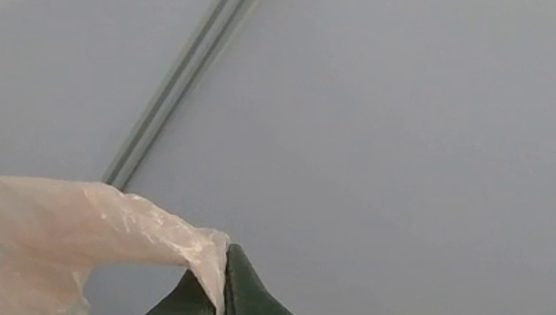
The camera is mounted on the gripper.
Q1. More than 200 cm between the camera and pixel (17, 145)? Yes or no?
A1. no

Q2. Please tell me the depth of pixel (127, 77) as seen from the camera. No need to be exact.
A2. about 75 cm

Q3. What is the distance between the camera and pixel (96, 82)? No need to be exact.
A3. about 71 cm

Q4. What's the camera depth reading for pixel (337, 18)? No need to be exact.
A4. about 74 cm

